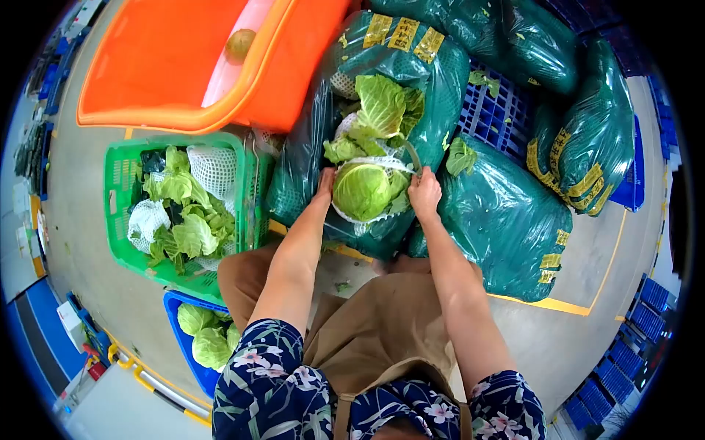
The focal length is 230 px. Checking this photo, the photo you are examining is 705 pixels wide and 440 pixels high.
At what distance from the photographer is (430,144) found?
1.657 feet

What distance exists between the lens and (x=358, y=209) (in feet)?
1.572

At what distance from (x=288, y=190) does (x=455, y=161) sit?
1.448 ft

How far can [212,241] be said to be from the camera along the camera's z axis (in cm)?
63.7

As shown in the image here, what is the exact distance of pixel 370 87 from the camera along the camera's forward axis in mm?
485

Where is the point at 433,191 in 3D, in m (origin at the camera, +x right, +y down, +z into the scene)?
(0.198, -0.069, 0.469)

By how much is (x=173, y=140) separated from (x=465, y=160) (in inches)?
31.99

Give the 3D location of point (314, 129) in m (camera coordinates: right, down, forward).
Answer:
(-0.068, -0.220, 0.503)

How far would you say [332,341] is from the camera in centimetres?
43.9

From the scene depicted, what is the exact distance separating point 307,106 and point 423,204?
0.359 m

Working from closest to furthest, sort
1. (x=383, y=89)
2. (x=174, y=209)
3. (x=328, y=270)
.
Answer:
(x=383, y=89)
(x=174, y=209)
(x=328, y=270)

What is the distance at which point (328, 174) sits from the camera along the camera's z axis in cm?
55.6

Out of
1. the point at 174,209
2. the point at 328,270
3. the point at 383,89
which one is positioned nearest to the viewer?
the point at 383,89

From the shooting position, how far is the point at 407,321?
447 mm

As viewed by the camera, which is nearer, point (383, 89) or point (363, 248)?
point (383, 89)

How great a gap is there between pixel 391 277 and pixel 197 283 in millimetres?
577

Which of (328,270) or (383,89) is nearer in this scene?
(383,89)

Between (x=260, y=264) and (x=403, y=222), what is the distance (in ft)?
1.178

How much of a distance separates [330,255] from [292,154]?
1.505 ft

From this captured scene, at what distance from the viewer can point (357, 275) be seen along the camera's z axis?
0.916 meters

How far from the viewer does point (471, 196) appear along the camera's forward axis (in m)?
0.535

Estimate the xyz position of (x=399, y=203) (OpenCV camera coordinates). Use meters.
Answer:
(0.128, -0.043, 0.502)
